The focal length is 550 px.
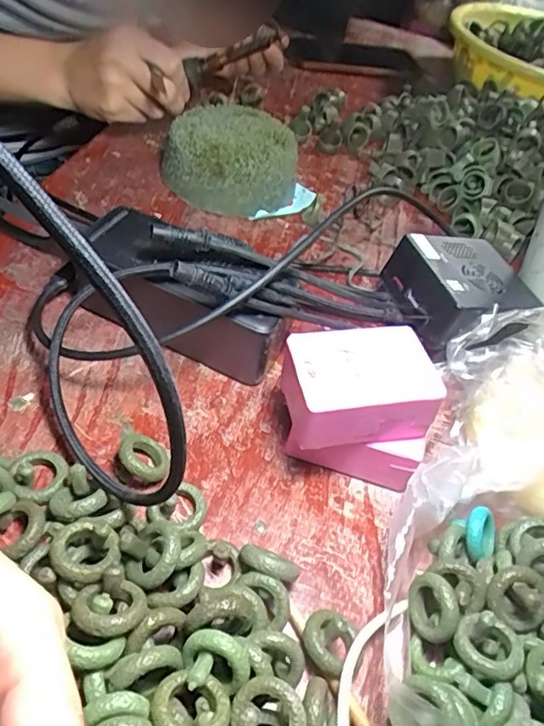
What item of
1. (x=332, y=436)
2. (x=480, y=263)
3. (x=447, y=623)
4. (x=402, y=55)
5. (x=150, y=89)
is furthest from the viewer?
(x=402, y=55)

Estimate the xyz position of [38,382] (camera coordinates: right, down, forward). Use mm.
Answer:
(-130, 11, 308)

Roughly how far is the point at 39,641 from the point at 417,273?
282mm

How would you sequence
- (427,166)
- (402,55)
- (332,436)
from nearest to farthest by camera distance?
(332,436) → (427,166) → (402,55)

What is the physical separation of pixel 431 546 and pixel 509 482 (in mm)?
51

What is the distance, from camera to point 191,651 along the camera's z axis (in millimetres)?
211

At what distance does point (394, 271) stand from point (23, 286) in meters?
0.240

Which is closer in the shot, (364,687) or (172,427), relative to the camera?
(172,427)

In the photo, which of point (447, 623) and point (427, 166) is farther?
point (427, 166)

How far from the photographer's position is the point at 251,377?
1.064ft

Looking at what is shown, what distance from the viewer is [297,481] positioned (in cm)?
29.4

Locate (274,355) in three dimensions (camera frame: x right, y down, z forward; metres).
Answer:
(0.002, -0.005, 0.345)

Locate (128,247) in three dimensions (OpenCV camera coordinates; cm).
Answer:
(-8.2, -6.6, 31.6)

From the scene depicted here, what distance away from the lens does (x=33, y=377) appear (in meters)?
0.310

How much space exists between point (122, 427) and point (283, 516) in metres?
0.098

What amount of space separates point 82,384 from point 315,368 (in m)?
0.137

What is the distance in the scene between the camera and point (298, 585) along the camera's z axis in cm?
25.7

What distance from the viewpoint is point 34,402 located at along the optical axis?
11.74 inches

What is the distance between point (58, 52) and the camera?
1.378ft

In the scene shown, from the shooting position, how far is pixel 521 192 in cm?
48.1

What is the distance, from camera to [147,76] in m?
0.405

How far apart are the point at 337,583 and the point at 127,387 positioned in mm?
154

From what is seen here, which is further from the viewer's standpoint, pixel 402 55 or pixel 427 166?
pixel 402 55
